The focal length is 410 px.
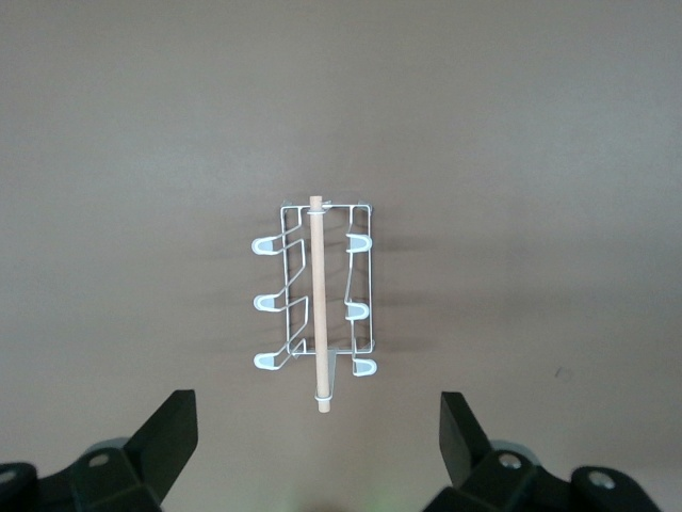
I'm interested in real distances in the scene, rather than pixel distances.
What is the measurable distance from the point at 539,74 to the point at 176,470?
25.67 inches

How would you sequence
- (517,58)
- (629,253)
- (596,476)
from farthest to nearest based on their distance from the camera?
(629,253) > (517,58) > (596,476)

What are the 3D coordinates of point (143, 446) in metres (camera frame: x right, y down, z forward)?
(-0.056, 0.052, 0.114)

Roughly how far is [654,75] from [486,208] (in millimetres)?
294

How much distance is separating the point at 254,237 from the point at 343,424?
33.4 centimetres

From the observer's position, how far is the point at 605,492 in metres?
0.093

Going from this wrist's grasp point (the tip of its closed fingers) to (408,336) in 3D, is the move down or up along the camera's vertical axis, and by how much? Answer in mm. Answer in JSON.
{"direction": "down", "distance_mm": 57}

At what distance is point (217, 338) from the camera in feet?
2.152

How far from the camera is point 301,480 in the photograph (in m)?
0.691

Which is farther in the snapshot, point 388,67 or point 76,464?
point 388,67

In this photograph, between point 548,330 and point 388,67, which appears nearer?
point 388,67

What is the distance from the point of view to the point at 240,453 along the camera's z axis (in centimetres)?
68.6

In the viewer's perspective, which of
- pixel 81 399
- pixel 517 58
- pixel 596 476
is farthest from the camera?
pixel 81 399

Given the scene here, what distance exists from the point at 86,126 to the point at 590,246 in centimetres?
77.7

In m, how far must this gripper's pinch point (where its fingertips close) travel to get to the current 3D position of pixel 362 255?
0.471

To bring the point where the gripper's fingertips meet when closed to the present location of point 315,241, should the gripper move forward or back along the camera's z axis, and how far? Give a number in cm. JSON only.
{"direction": "forward", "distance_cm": 28.6}

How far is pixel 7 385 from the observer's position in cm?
67.6

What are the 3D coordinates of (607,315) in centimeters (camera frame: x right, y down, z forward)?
(40.8, 8.4, 63.4)

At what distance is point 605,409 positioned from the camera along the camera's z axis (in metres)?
0.657

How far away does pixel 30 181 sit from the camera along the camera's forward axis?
624 mm

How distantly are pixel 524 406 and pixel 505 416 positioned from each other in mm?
34

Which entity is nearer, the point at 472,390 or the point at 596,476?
the point at 596,476

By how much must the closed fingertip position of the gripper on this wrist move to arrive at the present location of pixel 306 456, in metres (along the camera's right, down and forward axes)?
(-0.053, 0.262, 0.519)

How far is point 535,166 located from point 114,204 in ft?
2.081

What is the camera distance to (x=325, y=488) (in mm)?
692

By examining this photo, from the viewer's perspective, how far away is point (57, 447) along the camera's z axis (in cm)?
69.2

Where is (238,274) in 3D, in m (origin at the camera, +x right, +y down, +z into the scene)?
(-0.164, 0.022, 0.639)
